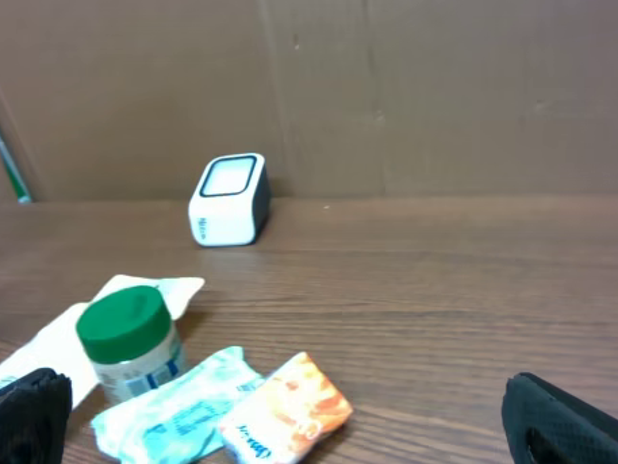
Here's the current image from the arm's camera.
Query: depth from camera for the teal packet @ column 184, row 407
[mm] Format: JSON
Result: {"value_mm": 296}
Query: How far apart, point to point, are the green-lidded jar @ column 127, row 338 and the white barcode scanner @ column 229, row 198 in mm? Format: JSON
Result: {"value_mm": 290}
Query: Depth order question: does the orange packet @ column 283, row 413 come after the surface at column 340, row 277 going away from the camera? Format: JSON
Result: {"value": false}
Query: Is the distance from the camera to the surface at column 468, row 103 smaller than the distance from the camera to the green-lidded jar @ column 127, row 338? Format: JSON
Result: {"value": false}
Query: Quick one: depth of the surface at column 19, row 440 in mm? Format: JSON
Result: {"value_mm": 75}
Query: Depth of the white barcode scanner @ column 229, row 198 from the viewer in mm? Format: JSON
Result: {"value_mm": 565}
